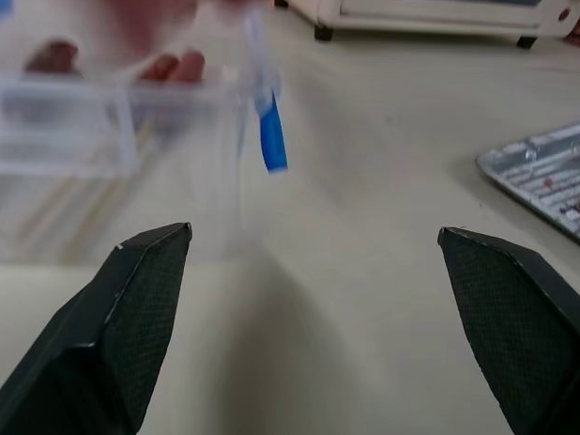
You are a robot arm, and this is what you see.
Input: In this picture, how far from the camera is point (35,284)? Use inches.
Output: approximately 5.0 inches
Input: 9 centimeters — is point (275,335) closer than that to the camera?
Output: no
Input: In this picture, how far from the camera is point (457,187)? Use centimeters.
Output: approximately 20.3 centimeters
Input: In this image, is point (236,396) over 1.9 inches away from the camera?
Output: yes
